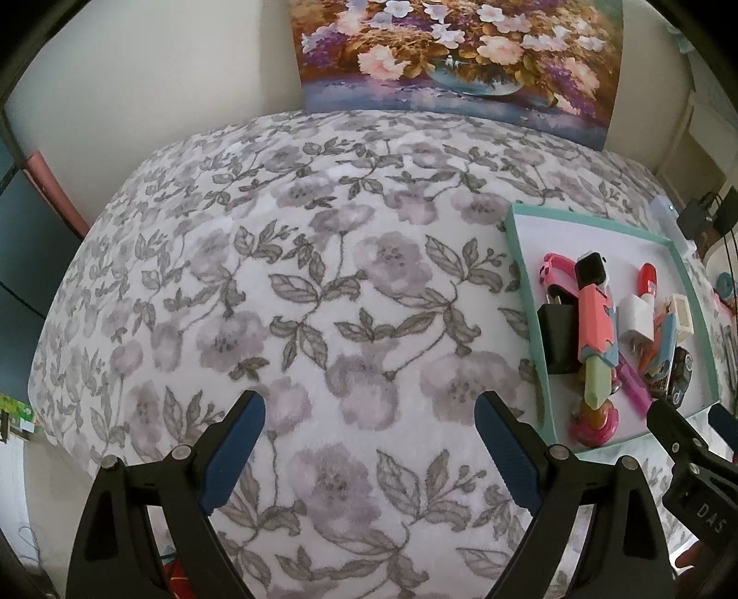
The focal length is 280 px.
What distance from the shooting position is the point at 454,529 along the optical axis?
0.153m

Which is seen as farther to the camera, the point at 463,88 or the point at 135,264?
the point at 463,88

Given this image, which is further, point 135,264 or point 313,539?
point 135,264

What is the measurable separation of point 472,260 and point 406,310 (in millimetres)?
84

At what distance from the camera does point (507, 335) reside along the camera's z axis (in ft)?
0.708

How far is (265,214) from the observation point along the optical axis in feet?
0.995

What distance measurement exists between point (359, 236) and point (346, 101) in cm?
34.2

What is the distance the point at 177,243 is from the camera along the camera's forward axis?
0.305 metres

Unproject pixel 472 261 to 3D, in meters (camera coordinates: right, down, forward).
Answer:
(0.098, -0.052, 0.250)

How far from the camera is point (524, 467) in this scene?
6.6 centimetres

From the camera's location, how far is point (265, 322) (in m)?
0.241

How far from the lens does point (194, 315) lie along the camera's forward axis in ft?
0.827

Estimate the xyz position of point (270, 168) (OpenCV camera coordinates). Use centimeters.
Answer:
(-14.2, -21.4, 35.4)

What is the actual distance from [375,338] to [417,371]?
1.66 inches

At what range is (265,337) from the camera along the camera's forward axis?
0.234 m

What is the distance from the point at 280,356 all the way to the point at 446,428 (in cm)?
14.3

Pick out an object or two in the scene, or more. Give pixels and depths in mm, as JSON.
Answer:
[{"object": "tray", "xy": [526, 281], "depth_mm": 206}, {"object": "floral tablecloth", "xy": [277, 277], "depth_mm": 262}]

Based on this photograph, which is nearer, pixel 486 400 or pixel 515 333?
pixel 486 400
